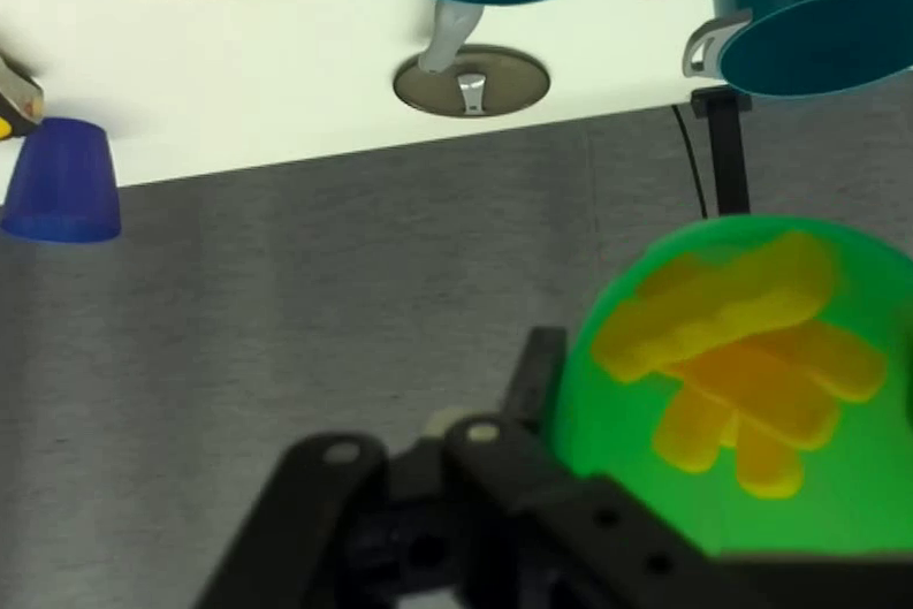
Give an estimate of the overall length of the blue cup seen at (x=66, y=184).
8.8 centimeters
I need to know which is nearer the camera, the blue cup seen at (x=66, y=184) or the translucent green cup seen at (x=849, y=494).
The translucent green cup
How far off is the blue cup seen at (x=66, y=184) from the translucent green cup seen at (x=849, y=494)?
60.2 centimeters
